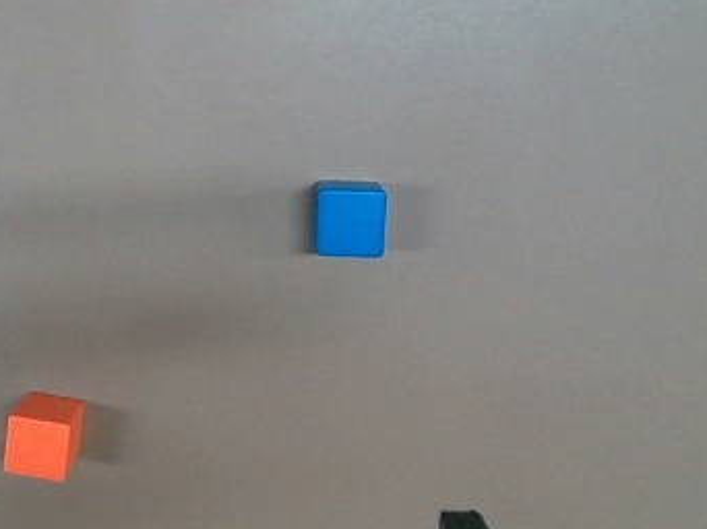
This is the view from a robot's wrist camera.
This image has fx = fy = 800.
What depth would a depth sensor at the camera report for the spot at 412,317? About 65 cm
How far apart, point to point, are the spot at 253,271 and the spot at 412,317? About 13 cm
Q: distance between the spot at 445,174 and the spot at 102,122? About 27 cm
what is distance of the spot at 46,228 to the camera About 62 cm
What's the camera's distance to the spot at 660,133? About 63 cm
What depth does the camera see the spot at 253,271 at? About 64 cm
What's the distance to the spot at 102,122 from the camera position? About 60 cm
